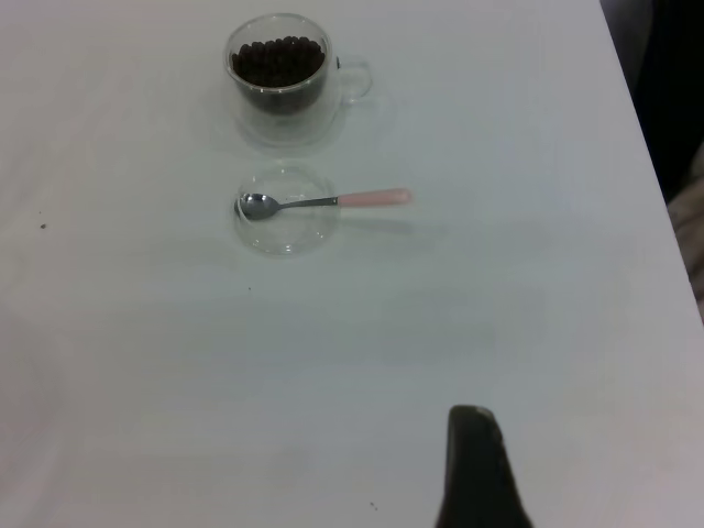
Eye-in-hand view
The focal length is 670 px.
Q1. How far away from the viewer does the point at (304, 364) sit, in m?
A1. 0.492m

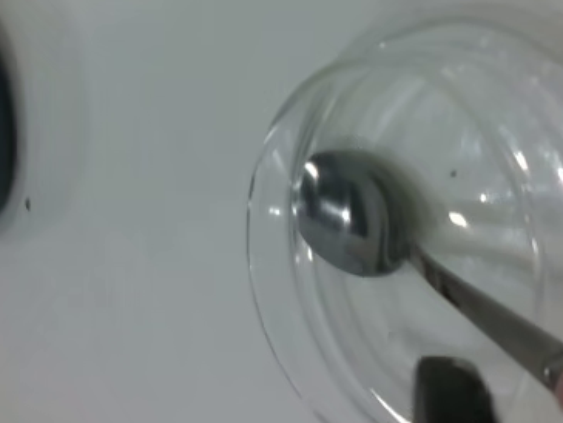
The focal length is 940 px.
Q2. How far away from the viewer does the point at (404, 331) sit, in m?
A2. 0.207m

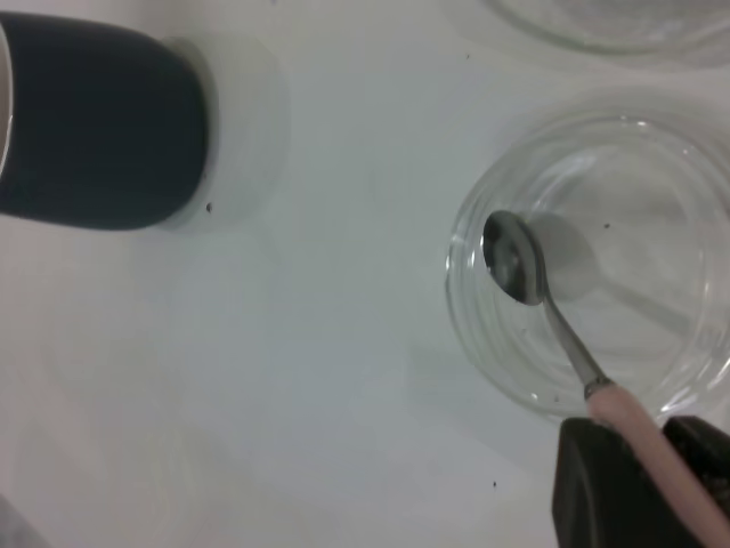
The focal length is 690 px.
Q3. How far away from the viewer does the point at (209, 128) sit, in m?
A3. 0.332m

